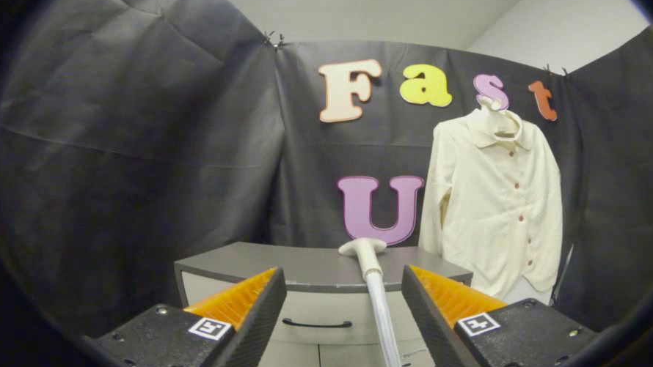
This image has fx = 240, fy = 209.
What's the distance to the grey cabinet at pixel <314, 269> from the camera position? Report lengths in metres. 0.432 m.
Can you tell how far the surface at <148, 150> is from the camera? Report lengths in metres. 0.437 m.
Between the dark handle at pixel <316, 324> and the surface at <475, 62>, which is at greater depth? The surface at <475, 62>.
How far back from the lens is the cream button-up shirt at pixel <497, 203>? Report lengths in metres. 0.474 m.
Can you tell me which is farther away, the surface at <470, 220> or the surface at <279, 332>? The surface at <470, 220>.
Of the surface at <196, 236> and the surface at <264, 222>, which one is farther from the camera? The surface at <264, 222>.
Let me know whether the surface at <243, 120> is farther from the camera than 0.3 m. True or false? True.
